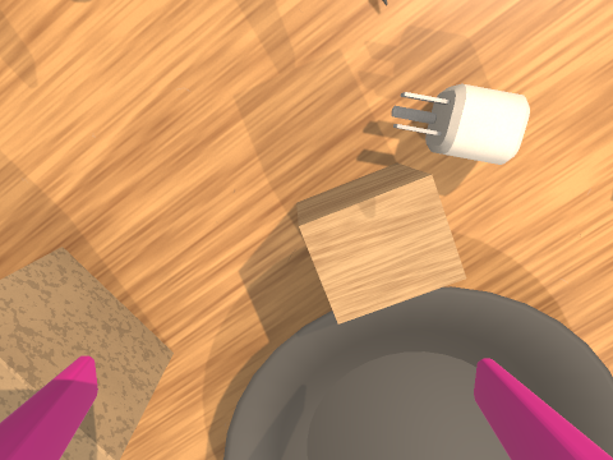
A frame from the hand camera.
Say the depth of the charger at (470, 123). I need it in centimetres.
It's 18.2 cm away.
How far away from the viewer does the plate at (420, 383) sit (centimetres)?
Close to 23.9 cm.
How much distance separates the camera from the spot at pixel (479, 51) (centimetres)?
Approximately 20.8 cm.
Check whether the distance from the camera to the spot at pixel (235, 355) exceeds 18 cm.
Yes
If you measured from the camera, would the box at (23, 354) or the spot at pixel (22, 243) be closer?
The box at (23, 354) is closer.
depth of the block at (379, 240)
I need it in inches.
Its depth is about 6.7 in.
